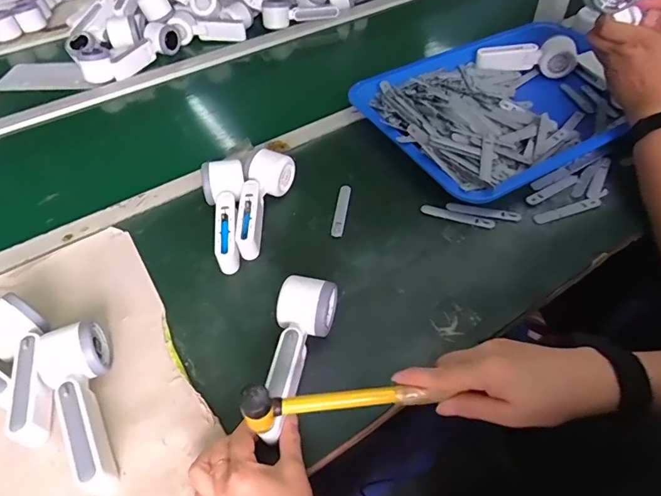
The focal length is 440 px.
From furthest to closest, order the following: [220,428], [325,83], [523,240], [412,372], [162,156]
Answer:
[325,83] → [162,156] → [523,240] → [220,428] → [412,372]

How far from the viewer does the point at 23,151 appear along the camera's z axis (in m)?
0.821

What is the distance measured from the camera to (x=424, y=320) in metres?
0.510

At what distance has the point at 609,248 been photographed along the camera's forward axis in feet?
1.865

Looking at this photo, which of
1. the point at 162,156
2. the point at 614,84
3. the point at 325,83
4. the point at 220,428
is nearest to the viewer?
the point at 220,428

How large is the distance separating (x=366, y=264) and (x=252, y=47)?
2.210ft

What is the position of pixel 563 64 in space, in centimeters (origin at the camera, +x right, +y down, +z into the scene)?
(41.4, -32.7, 78.8)

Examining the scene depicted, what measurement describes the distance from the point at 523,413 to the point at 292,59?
971mm

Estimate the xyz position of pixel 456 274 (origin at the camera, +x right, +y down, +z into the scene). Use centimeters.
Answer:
(15.1, 3.1, 53.5)

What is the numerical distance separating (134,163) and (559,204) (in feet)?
2.685

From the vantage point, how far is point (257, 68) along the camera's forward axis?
3.533ft

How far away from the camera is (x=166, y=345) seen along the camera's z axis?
48.4 centimetres

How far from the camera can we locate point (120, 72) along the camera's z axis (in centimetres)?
85.1

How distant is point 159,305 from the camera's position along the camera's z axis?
1.706 feet

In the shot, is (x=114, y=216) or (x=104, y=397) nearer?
(x=104, y=397)

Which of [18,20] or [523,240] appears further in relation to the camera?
[18,20]

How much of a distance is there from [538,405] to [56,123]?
3.045 feet

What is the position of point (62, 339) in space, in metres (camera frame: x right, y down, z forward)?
(-0.264, 0.090, 0.435)

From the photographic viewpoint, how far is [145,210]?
61.7 centimetres

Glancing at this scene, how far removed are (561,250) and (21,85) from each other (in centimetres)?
101.1

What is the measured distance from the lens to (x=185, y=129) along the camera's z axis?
1.021 meters

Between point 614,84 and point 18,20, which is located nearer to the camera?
point 614,84

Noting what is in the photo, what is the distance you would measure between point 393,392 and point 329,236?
0.254 m
